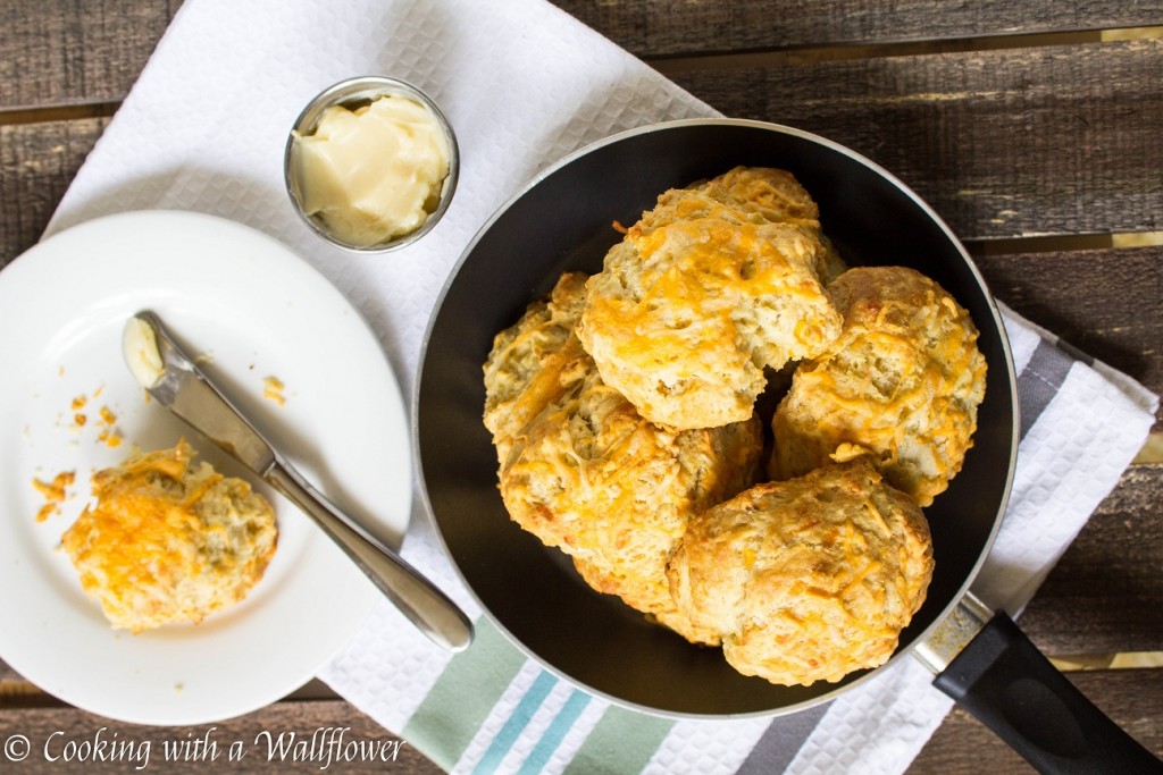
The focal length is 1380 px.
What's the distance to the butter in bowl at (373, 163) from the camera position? 50.2cm.
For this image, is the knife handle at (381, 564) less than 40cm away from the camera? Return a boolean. False
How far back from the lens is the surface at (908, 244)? 48.1cm.
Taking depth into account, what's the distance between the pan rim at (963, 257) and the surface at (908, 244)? 2.5cm.
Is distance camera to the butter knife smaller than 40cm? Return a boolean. False
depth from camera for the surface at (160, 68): 53.7cm.
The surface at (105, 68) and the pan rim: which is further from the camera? The surface at (105, 68).
